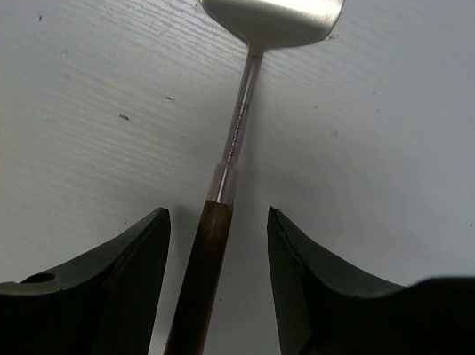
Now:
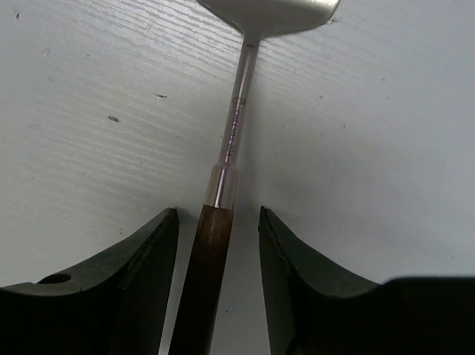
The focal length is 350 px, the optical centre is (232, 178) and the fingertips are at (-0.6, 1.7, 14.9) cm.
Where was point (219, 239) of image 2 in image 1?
[219, 233]
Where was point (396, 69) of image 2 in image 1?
[385, 84]
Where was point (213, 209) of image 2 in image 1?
[216, 204]
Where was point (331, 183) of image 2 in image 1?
[323, 186]
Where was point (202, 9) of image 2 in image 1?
[211, 20]
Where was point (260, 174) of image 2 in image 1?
[258, 175]
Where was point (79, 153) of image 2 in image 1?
[90, 147]
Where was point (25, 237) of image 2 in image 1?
[36, 224]
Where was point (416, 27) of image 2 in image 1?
[405, 46]
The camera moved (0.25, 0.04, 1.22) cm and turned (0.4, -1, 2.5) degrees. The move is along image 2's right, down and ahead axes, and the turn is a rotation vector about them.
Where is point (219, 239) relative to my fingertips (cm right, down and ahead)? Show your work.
Match in image 1: (219, 233)
Lens distortion: small
Without the rotation = (219, 233) rotated by (-0.4, 1, -2.5) degrees = (228, 236)
Disparity in x = 228 - 219 = 9 px, too small to triangulate
Depth: about 12.8 cm
Right of the camera = (x - centre x) * depth / focal length = (219 - 232) * 12.8 / 350 = -0.5 cm
Down from the camera = (y - centre y) * depth / focal length = (239 - 178) * 12.8 / 350 = 2.2 cm
Offset = (right, down, depth) - fingertips = (-0.5, 2.2, 12.8) - (-0.6, 1.7, 14.9) = (0.1, 0.5, -2.1) cm
Between the fingers? maybe
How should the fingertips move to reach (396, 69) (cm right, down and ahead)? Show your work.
Match in image 1: (385, 84)
Lens distortion: small
Without the rotation = (385, 84) rotated by (-0.4, 1, -2.5) degrees = (388, 79)
Disparity in y = 79 - 69 = 10 px
Pixels from centre = 79 - 178 = -99 px
Depth = (focal length * move down - pixels from centre * move ahead) / disparity = (350 * 0.04 - (-99) * 1.22) / 10 = (14 - (-120.78)) / 10 = 134.78 / 10 = 13.5 cm
Right of the camera = (x - centre x) * depth / focal length = (396 - 232) * 13.5 / 350 = 6.3 cm
Down from the camera = (y - centre y) * depth / focal length = (69 - 178) * 13.5 / 350 = -4.2 cm
Offset = (right, down, depth) - fingertips = (6.3, -4.2, 13.5) - (-0.6, 1.7, 14.9) = (6.9, -5.9, -1.4) cm
Between the fingers? no
